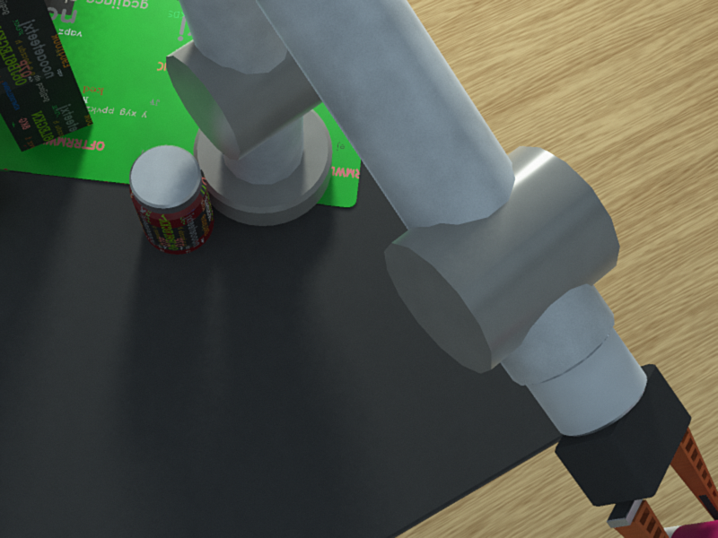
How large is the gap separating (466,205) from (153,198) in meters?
0.342

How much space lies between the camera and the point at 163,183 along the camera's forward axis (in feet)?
2.744

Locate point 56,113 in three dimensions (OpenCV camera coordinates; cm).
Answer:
(-27.7, -14.3, 92.4)

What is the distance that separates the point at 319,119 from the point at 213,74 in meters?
0.199

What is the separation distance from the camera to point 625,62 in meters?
1.955

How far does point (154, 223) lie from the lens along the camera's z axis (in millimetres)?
856

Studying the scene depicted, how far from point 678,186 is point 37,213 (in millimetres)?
1285

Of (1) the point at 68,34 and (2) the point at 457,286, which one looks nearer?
(2) the point at 457,286

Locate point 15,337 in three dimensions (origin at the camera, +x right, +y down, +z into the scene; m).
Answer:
(-0.301, 0.060, 0.885)

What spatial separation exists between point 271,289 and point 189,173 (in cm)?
13.6

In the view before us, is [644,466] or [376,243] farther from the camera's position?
[376,243]

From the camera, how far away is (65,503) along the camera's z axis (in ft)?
2.733

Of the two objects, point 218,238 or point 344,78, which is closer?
point 344,78

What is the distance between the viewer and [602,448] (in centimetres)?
60.5

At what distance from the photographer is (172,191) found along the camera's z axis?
834 mm

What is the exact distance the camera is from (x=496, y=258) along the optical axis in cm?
56.9

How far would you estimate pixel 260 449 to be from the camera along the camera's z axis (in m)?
0.856
